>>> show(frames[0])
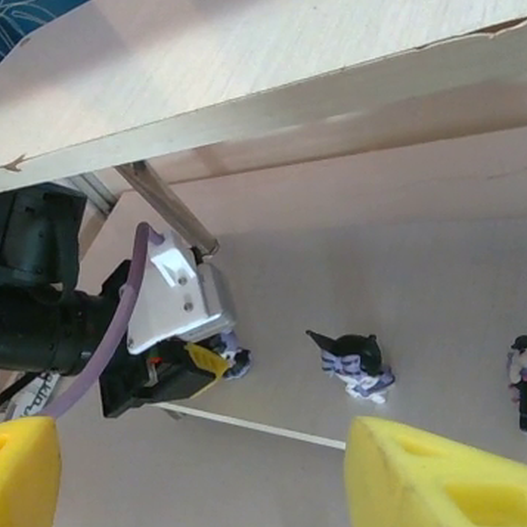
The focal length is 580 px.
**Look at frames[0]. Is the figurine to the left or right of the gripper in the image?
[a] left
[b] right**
[b] right

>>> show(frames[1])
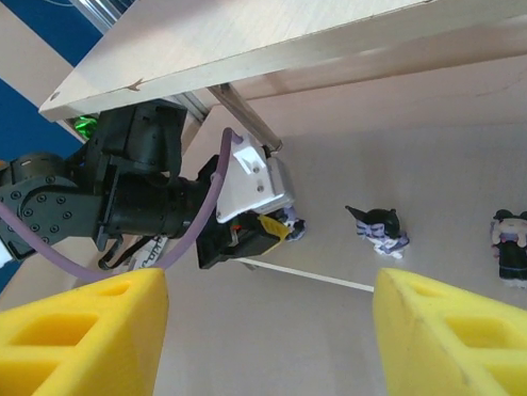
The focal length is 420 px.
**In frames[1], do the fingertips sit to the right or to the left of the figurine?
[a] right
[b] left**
[b] left

